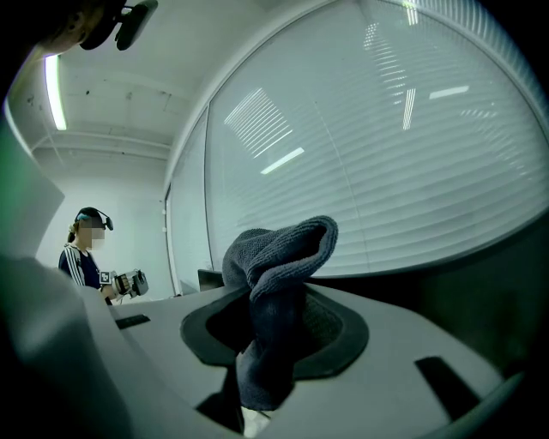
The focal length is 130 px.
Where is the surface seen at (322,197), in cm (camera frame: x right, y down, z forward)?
(11.0, -4.7, 28.2)

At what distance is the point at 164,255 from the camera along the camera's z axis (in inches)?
82.85

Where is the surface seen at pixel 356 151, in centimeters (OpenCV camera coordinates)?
(17.5, -14.3, 23.2)

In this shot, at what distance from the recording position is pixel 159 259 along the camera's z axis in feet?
6.663

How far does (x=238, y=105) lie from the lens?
0.523 meters

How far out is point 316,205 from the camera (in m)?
0.291

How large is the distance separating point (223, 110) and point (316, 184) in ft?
2.579

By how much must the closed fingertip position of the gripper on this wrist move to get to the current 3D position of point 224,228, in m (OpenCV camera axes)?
(-0.211, -0.009, 0.433)

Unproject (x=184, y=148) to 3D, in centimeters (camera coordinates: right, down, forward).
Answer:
(-104.4, -80.3, 120.9)

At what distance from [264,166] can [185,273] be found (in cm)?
122.9

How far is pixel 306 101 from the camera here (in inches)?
11.73

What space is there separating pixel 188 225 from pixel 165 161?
111.54 inches

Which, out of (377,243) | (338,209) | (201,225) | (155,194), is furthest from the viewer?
(155,194)

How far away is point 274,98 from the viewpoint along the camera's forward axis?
1.225ft

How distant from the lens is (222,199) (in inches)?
21.82

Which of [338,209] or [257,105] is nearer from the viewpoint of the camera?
[338,209]

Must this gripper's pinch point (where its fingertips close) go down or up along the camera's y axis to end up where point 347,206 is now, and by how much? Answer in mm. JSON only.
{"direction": "up", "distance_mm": 78}

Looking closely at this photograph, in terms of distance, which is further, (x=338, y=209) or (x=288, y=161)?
(x=288, y=161)

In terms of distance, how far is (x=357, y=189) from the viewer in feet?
0.773

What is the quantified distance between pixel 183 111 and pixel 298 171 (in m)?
2.818

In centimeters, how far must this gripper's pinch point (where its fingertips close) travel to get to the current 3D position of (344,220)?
21.7

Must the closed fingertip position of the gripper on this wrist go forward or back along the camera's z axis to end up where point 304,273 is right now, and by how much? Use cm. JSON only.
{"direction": "back", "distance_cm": 3.1}

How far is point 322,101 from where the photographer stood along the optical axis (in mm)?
269

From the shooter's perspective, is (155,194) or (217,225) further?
(155,194)

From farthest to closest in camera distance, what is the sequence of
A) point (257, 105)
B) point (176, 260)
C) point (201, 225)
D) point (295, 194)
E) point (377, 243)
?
point (176, 260) → point (201, 225) → point (257, 105) → point (295, 194) → point (377, 243)

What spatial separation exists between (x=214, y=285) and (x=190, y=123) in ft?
5.573

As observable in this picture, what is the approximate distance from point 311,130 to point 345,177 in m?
0.159
